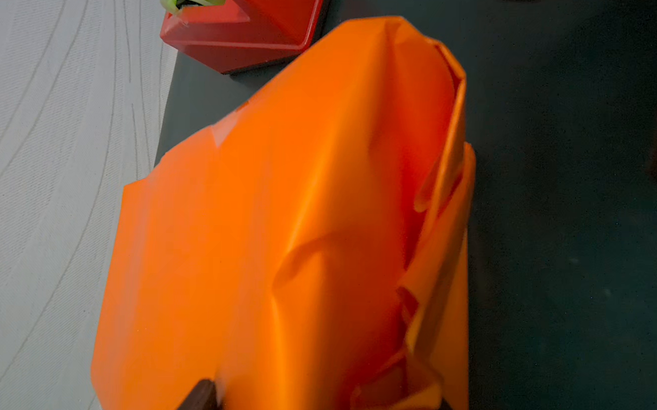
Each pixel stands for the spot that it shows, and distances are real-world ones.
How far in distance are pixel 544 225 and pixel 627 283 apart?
2.5 cm

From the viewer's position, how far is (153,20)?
1.612 feet

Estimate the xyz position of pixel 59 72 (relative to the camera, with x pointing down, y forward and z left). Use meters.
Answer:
(-0.156, 0.409, 0.341)

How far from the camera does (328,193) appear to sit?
0.067 meters

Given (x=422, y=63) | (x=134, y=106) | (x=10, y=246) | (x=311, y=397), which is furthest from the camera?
(x=134, y=106)

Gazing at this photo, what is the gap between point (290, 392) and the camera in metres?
0.061

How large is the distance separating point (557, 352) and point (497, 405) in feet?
0.083

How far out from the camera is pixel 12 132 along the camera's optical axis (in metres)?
0.374

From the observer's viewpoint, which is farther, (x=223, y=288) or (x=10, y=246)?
(x=10, y=246)

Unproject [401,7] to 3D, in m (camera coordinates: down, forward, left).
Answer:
(-0.098, 0.182, -0.038)

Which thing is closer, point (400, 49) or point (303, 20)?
point (400, 49)

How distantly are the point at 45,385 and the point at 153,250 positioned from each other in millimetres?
384

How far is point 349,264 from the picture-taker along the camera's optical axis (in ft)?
0.223

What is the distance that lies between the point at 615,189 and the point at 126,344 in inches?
8.17

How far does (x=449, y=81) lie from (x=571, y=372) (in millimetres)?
87

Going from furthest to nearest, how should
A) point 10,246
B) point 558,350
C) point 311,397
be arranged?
1. point 10,246
2. point 558,350
3. point 311,397

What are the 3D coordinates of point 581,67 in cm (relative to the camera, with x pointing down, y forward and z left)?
(-4.3, 11.7, -8.4)

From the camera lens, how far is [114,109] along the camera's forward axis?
44.9cm

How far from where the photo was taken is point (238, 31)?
9.18 inches

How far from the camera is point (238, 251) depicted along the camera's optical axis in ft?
0.305

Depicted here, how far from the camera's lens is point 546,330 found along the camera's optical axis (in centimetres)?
10.8

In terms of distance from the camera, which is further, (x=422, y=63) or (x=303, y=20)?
(x=303, y=20)

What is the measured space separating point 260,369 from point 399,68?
6.9 cm
